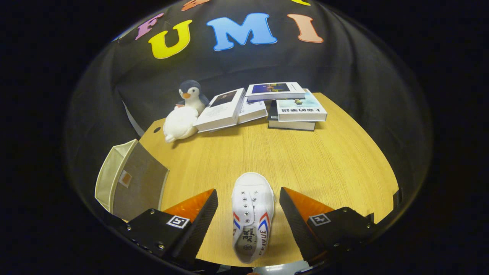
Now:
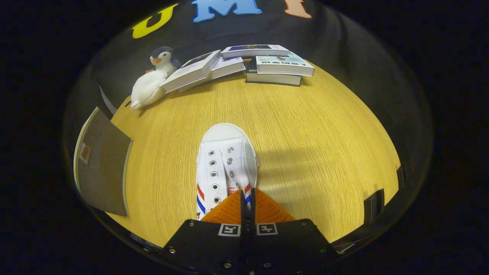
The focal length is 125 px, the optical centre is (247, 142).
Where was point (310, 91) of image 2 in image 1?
[322, 135]
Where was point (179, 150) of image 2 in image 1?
[215, 186]
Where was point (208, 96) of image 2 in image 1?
[237, 140]
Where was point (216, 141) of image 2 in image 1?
[246, 185]
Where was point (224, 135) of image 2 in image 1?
[254, 181]
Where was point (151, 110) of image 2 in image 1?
[184, 145]
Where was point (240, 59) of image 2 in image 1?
[263, 105]
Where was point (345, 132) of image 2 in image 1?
[347, 172]
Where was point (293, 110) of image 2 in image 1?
[306, 157]
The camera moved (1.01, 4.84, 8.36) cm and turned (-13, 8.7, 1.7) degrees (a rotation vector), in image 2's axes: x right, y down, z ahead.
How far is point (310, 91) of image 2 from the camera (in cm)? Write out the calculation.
In image 1: (322, 135)
Lens distortion: too large to triangulate
Depth ≈ 29.1 cm
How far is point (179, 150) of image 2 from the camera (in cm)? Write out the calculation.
In image 1: (215, 186)
Lens distortion: too large to triangulate
Depth ≈ 23.3 cm
